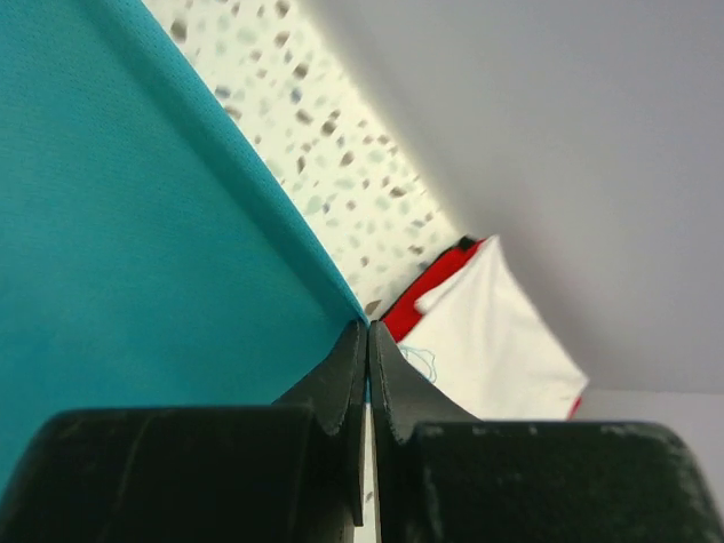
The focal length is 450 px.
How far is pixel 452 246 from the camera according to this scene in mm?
568

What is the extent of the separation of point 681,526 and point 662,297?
21.80 inches

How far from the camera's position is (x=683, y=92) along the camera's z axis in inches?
14.31

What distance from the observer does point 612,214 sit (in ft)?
1.532

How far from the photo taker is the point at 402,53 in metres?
0.518

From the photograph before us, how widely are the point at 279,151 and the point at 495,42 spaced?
244 millimetres

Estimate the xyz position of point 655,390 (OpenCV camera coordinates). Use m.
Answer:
(0.383, 0.155, 0.570)

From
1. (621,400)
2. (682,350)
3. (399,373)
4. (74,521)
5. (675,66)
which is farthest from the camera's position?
(621,400)

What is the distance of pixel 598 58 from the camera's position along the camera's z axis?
15.34 inches

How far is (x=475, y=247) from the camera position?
540 mm

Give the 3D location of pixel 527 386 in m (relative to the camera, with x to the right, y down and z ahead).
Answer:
(0.190, 0.133, 0.508)

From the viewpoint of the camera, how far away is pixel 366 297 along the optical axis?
505 millimetres

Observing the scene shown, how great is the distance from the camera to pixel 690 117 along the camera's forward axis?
37.0 centimetres

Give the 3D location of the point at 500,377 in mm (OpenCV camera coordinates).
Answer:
(150, 116, 483)

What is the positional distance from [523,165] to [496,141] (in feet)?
0.132

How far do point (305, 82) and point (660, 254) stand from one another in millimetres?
427

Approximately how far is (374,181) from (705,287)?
1.213 ft

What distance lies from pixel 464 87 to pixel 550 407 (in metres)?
0.380

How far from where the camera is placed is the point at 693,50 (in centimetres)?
34.3

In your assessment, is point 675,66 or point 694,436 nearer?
point 675,66

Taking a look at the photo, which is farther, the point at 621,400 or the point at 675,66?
the point at 621,400

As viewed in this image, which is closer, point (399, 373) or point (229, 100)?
point (399, 373)

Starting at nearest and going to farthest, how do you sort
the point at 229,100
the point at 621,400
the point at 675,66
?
the point at 675,66, the point at 229,100, the point at 621,400
